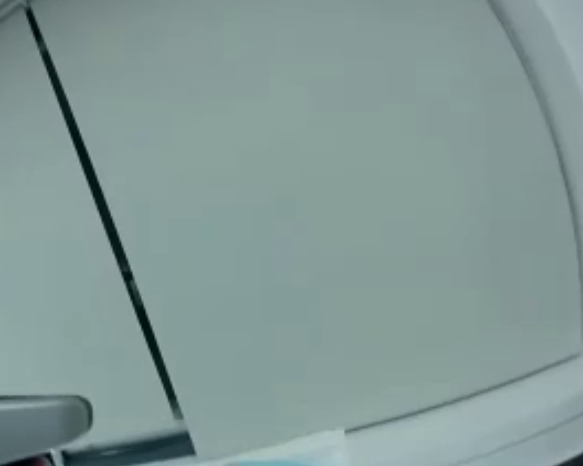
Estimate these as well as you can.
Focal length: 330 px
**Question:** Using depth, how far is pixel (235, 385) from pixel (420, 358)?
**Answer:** Looks like 0.71 meters.

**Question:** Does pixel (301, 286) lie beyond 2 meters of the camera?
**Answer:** no

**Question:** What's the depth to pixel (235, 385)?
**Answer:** The depth is 1.16 meters.

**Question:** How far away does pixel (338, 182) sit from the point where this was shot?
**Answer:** The depth is 1.26 meters.

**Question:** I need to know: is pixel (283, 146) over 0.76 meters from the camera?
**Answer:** yes

